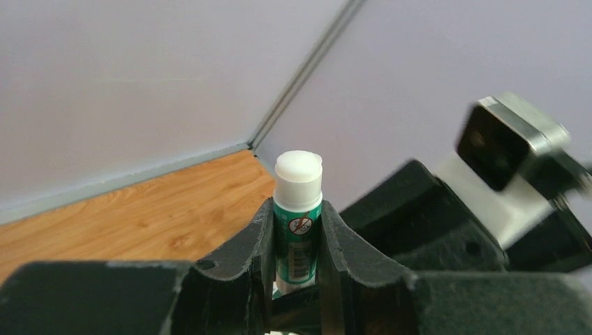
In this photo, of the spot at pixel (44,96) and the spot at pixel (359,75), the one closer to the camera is the spot at pixel (44,96).
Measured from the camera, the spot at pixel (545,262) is 17.5 cm away.
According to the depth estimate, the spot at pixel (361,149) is 81.0 cm from the camera.
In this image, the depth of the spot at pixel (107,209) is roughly 54.1 cm.
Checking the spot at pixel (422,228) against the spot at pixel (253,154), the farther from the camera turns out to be the spot at pixel (253,154).
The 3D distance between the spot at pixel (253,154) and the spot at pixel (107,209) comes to 47.8 cm.
